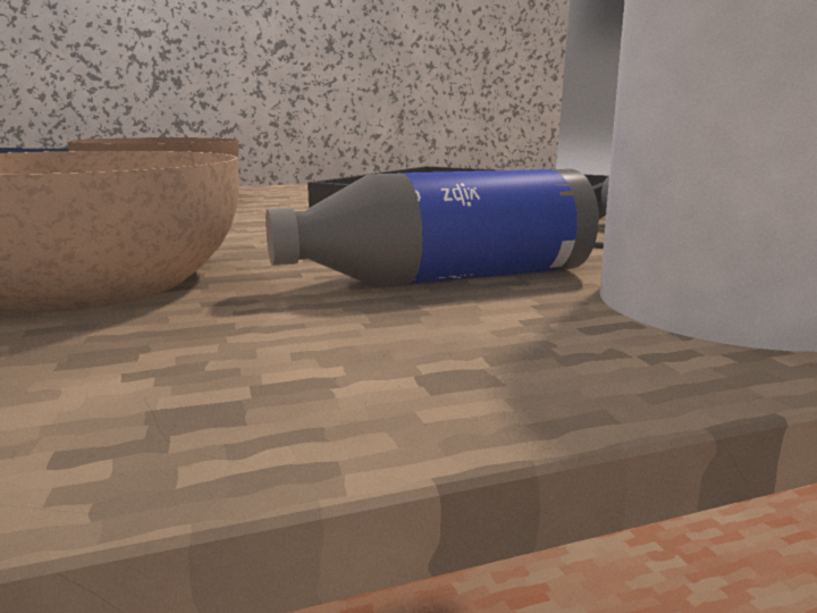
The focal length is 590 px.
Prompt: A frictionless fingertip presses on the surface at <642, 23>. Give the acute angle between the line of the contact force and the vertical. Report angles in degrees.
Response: Roughly 89 degrees.

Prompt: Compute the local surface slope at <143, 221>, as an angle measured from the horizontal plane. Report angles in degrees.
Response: Roughly 79 degrees.

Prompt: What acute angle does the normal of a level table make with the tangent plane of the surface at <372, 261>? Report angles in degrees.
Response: Roughly 21 degrees.

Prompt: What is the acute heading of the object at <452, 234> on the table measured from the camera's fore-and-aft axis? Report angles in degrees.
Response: Roughly 70 degrees.

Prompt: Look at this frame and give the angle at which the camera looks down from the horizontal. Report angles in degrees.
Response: Roughly 18 degrees.

